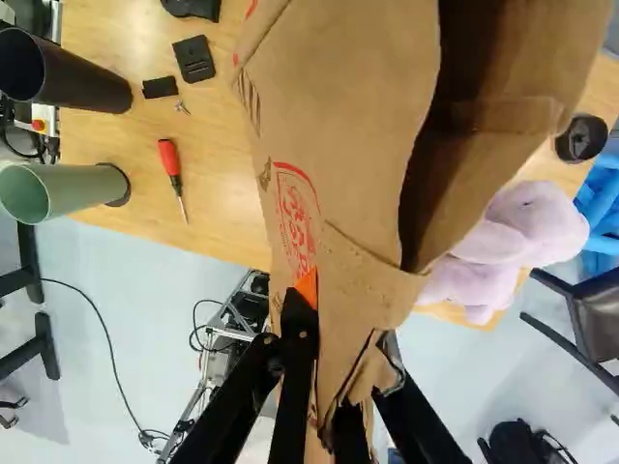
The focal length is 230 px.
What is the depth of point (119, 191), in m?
0.467
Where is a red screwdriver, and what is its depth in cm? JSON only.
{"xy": [168, 152], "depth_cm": 44.0}
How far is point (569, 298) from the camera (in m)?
0.899
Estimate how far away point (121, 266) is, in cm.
133.5
